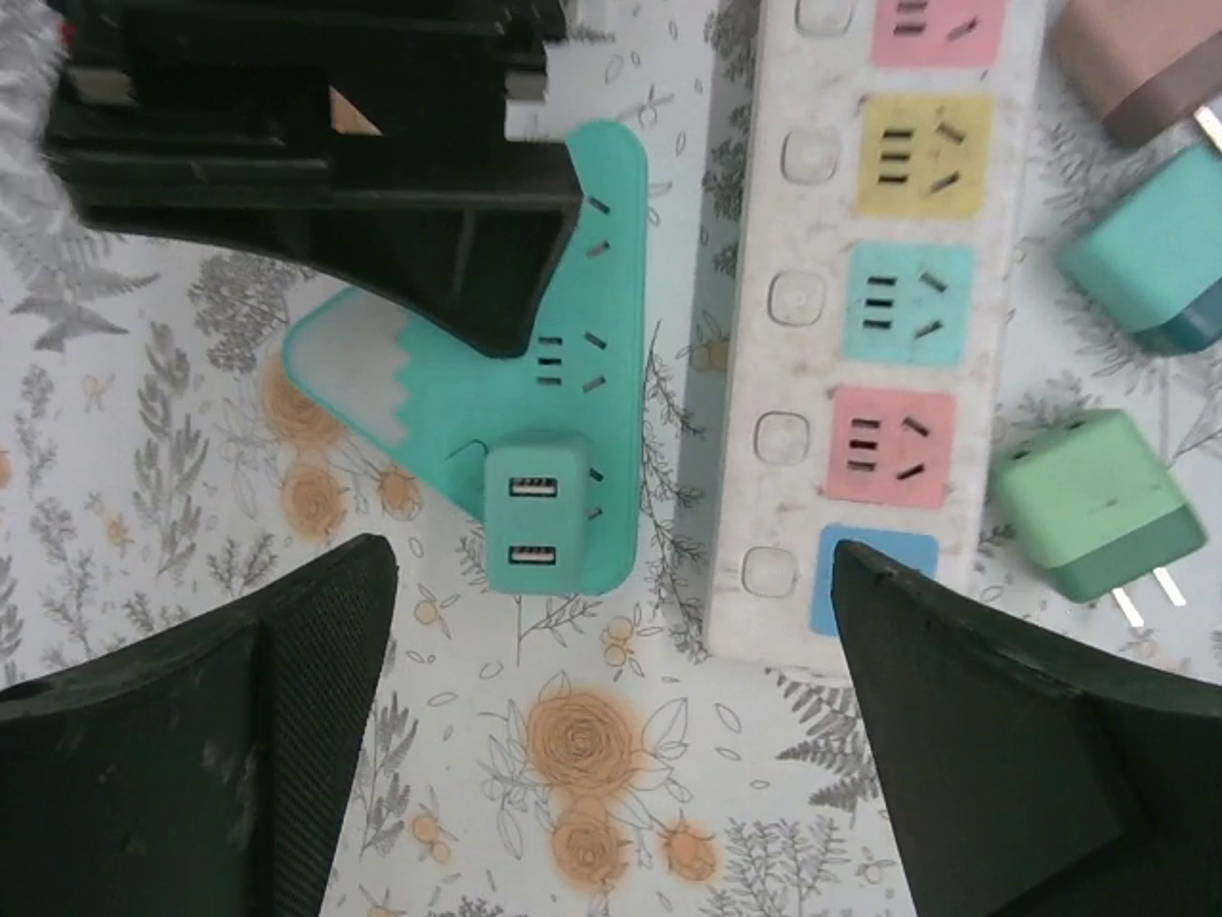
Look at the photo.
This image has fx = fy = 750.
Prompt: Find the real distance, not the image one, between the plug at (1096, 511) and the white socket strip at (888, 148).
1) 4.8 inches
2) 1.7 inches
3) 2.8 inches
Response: 1

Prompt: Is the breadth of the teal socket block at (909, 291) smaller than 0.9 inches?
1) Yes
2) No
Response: 2

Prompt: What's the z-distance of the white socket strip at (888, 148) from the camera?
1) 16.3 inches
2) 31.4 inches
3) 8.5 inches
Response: 3

